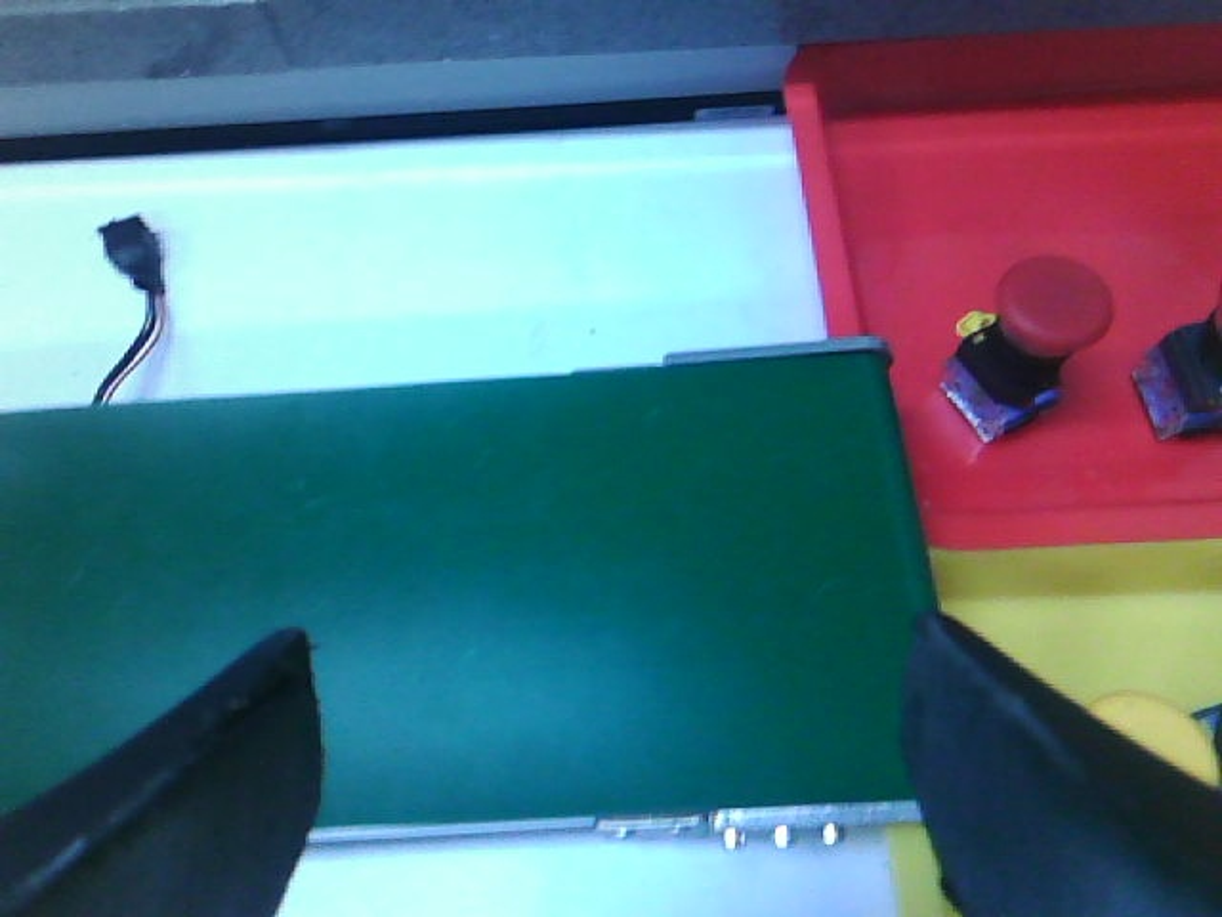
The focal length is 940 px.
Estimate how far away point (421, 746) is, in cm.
27.7
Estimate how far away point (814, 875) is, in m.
0.32
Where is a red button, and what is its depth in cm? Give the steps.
Position in the image: (1054, 304)
Edge pixels: (1054, 256), (1054, 356)
Size in the image = 356 - 256 = 100 px
Physical size ≈ 3.5 cm
Distance from the camera = focal length * physical size / size in the image = 940 * 3.5 / 100 = 32.9 cm
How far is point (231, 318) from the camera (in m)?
0.42
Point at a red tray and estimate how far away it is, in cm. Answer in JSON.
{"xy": [961, 157], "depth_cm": 43.4}
